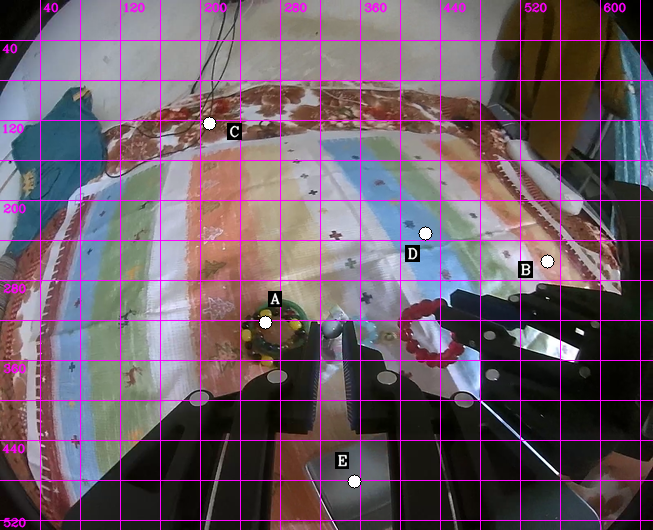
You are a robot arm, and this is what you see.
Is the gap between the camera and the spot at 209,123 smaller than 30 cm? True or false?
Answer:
false
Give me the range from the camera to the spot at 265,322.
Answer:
29.4 cm
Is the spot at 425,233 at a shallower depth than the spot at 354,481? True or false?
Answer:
false
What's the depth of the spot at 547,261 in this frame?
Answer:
42.7 cm
